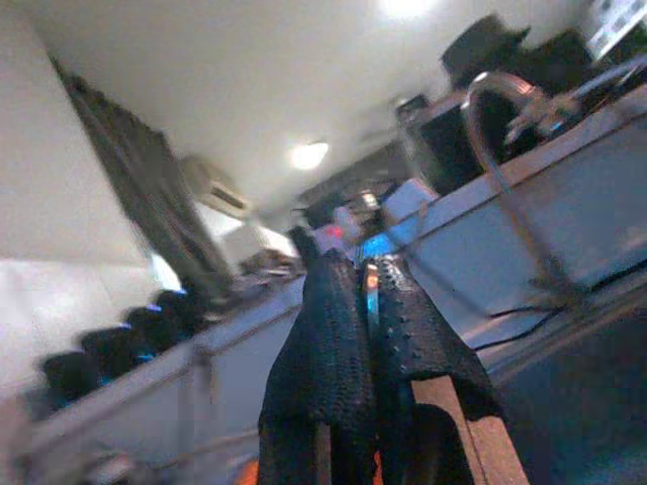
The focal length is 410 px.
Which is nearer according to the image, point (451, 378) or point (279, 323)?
point (451, 378)

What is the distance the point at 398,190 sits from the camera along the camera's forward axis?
1.951 feet

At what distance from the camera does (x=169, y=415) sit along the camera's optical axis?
63.2cm

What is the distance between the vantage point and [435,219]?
23.44 inches

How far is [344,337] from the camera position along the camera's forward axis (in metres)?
0.07

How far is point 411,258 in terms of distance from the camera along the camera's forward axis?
0.61 metres

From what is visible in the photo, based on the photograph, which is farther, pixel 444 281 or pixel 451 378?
pixel 444 281

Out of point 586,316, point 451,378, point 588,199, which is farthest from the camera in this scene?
point 588,199

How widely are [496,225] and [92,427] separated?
2.296 feet

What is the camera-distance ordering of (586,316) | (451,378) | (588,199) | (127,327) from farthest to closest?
(127,327)
(588,199)
(586,316)
(451,378)

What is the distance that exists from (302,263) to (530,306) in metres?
0.35

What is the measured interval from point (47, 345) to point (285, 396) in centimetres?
98.7

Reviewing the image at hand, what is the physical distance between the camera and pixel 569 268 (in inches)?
22.52

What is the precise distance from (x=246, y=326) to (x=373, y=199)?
0.918 ft

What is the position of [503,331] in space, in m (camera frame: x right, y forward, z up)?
(0.250, 0.574, -0.125)

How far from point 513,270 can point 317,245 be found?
0.991ft

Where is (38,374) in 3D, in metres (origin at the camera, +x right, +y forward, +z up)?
(-0.556, 0.791, -0.255)

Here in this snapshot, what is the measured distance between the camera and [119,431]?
644mm

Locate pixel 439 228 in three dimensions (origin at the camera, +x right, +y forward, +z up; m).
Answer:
(0.166, 0.602, 0.021)

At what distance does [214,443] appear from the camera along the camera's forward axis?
0.62m

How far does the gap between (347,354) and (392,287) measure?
0.01 m

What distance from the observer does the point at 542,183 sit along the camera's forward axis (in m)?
0.58

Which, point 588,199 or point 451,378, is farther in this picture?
point 588,199
